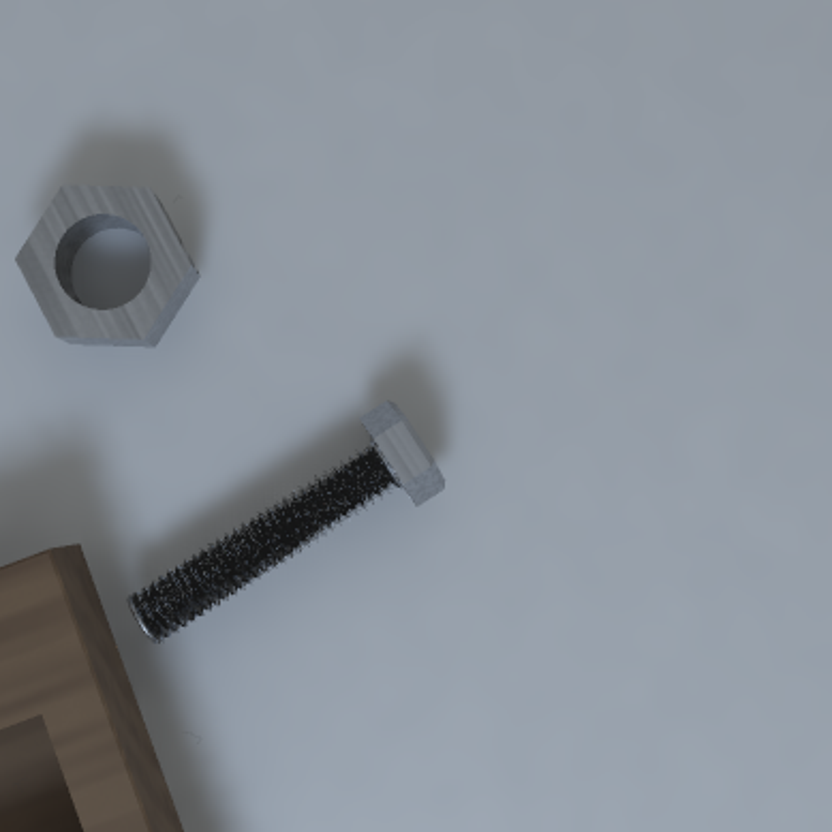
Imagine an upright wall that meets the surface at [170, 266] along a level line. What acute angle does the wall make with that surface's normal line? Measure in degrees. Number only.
0
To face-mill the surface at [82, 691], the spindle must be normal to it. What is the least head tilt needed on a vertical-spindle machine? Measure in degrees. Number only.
0
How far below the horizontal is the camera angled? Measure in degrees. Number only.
87
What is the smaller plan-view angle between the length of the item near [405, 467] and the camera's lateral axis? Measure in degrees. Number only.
33
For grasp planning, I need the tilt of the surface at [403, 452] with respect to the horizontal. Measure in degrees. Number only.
1
